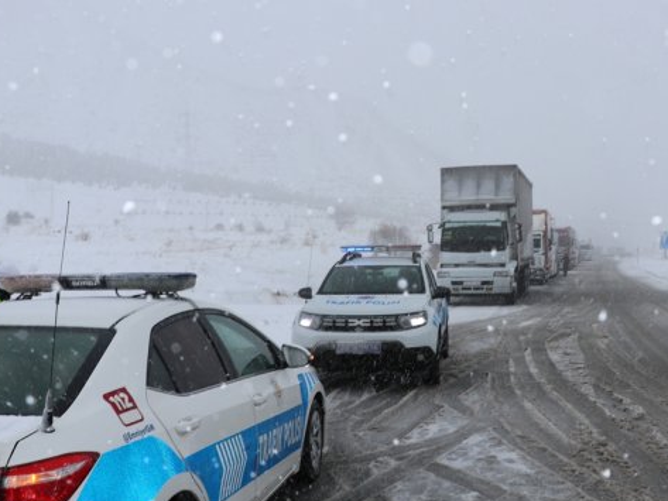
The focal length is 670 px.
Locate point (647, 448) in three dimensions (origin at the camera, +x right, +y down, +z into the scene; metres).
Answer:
(2.79, 1.76, 5.68)

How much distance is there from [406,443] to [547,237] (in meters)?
27.6

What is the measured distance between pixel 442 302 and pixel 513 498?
5.54 m

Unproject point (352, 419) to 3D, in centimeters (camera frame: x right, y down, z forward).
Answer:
(20, 182, 711)

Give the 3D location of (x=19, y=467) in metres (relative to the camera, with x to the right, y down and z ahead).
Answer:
(-1.06, 0.74, 2.33)

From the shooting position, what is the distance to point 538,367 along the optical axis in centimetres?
988

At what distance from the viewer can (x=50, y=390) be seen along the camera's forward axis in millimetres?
2662

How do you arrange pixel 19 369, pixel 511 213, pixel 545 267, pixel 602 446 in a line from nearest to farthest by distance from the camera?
pixel 19 369
pixel 602 446
pixel 511 213
pixel 545 267

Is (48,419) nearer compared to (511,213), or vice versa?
(48,419)

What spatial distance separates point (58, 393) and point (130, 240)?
1702 inches

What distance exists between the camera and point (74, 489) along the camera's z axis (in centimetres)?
238

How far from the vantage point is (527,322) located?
16070mm

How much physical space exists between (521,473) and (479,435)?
1.16m

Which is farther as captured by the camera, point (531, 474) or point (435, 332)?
point (435, 332)

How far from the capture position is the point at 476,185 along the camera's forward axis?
72.4 ft

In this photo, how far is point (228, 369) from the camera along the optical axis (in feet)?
12.8

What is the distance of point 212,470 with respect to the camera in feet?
10.9

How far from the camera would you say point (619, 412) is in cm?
699

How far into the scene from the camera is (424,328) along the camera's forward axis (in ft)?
27.1

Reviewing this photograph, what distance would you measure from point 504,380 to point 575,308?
11.8 metres

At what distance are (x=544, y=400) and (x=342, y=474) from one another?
135 inches

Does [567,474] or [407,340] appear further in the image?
[407,340]

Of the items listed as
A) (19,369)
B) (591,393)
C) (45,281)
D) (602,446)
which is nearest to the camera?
(19,369)
